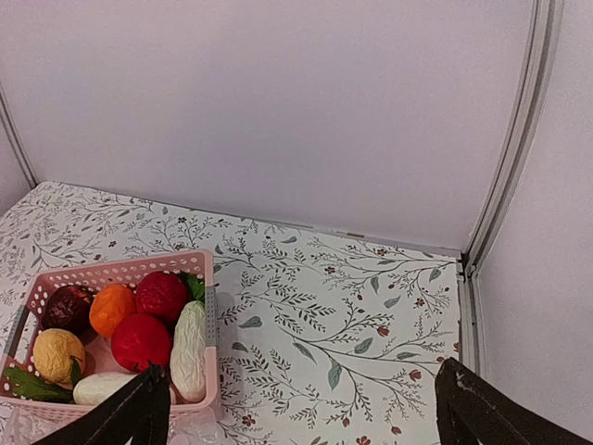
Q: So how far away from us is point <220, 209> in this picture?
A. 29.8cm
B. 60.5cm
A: B
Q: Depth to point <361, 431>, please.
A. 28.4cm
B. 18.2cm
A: A
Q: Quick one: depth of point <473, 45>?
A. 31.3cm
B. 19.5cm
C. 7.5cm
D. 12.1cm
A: A
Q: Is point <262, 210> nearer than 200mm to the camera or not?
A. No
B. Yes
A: A
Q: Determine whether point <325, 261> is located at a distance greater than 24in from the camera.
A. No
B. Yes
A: A
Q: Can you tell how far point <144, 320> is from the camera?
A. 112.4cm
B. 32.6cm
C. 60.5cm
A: B
